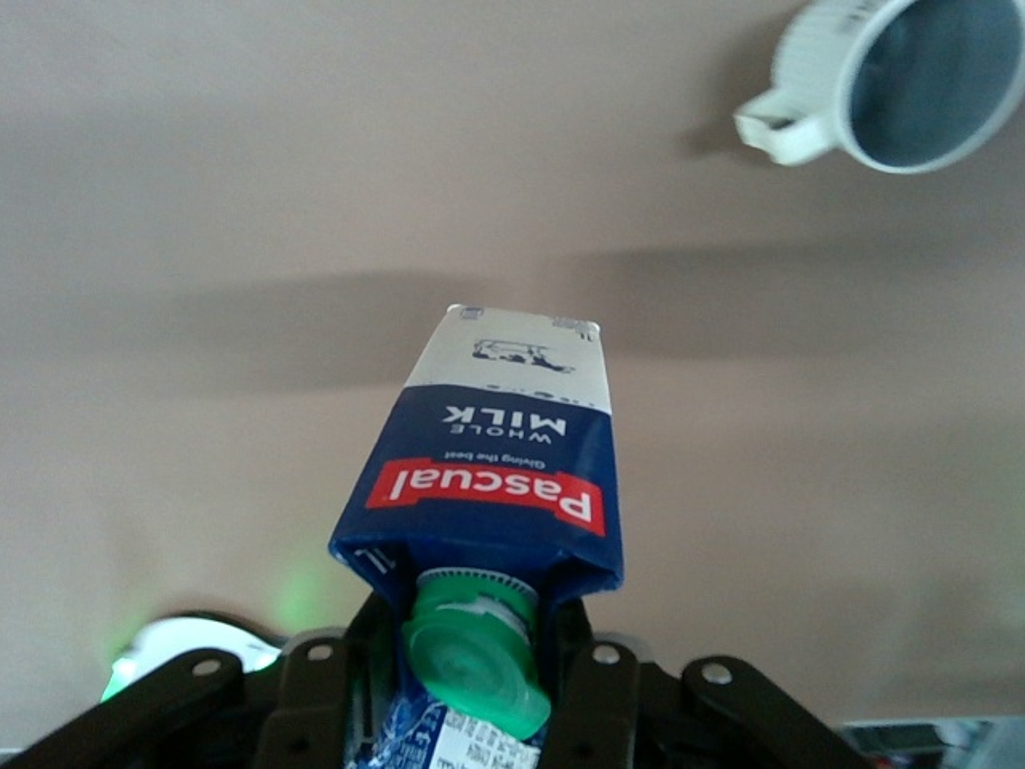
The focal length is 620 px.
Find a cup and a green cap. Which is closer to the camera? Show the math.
Cup: pixel (905, 84), depth ≈ 34.2 cm
Green cap: pixel (468, 632), depth ≈ 12.6 cm
Comparison: 12.6 < 34.2
Closer: green cap
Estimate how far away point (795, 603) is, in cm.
60.4
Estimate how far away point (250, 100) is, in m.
0.37
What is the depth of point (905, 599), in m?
0.60
